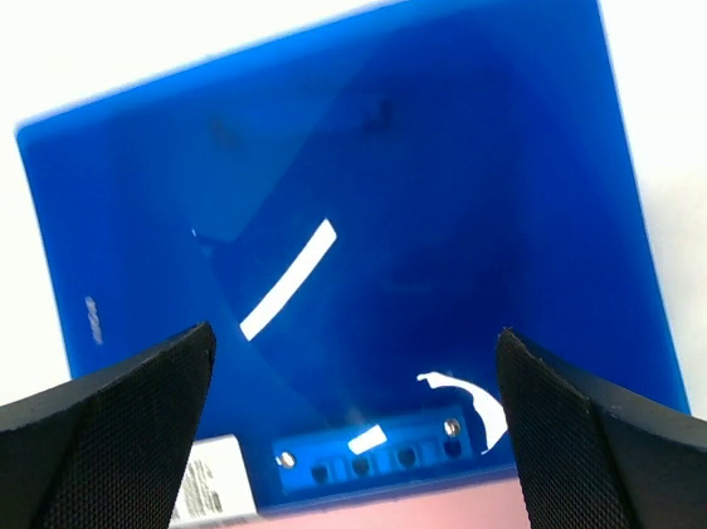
Depth to the point at x=527, y=176, please. (in inches) Leave out the unit.
9.3

Does the point at x=6, y=513 appear deeper in the image than the point at x=596, y=201? Yes or no?
No

Check if the point at x=389, y=251 is closer to camera than the point at x=179, y=422. Yes or no?
No

Say the depth of the point at x=240, y=520. (in inches) Leave out the unit.
10.4

Let me know whether the point at x=586, y=260 is farther from the camera than 5 inches. Yes or no?
Yes

What's the as-the-crow-flies distance from the point at x=596, y=201 to the point at x=527, y=176 (inches)? Leave out the unit.
1.4

In the actual world, the point at x=586, y=260 is how far from the point at x=6, y=513 (inches)? Leave out the unit.
9.1

What distance is there between the point at x=389, y=251 and the point at x=240, y=520 (inches)? Leave out the unit.
6.6

